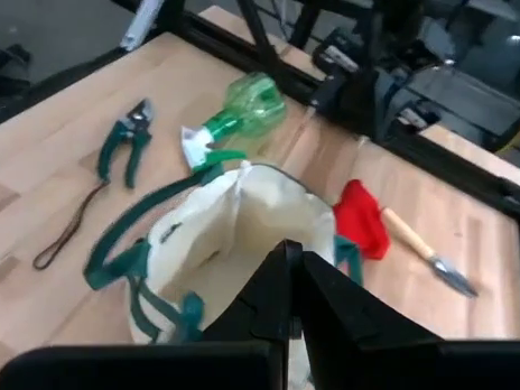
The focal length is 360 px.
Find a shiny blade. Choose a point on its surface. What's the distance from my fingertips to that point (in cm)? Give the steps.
Where the fingertips would meet: pixel (298, 264), depth: about 10.9 cm
Shiny blade: pixel (444, 269), depth: about 51.6 cm
Forward = object depth - fingertip depth = 51.6 - 10.9 = 40.7 cm
Right of the fingertips: about 24.8 cm
Down from the fingertips: about 7.8 cm
Total distance = sqrt(forward^2 + right^2 + down^2) = sqrt(40.7^2 + 24.8^2 + 7.8^2) = 48.3 cm
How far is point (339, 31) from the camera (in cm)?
41.0
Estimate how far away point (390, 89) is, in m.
0.433
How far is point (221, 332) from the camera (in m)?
0.060
